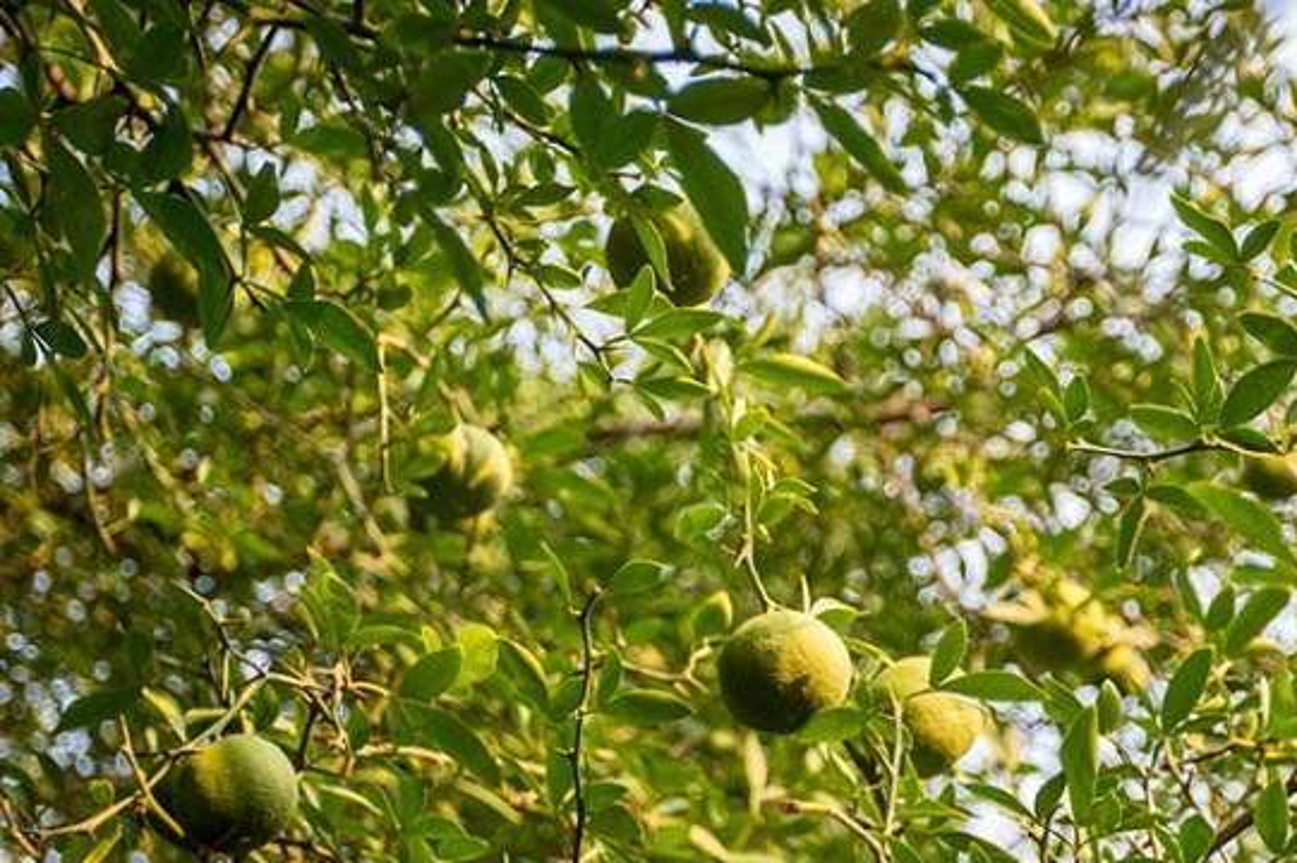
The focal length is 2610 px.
For the green leaf at pixel [710, 190] and the green fruit at pixel [231, 794], which is farther from the camera? The green fruit, it's more distant.
Quick one: is the green fruit at pixel [231, 794] under 0.9 in wide? no
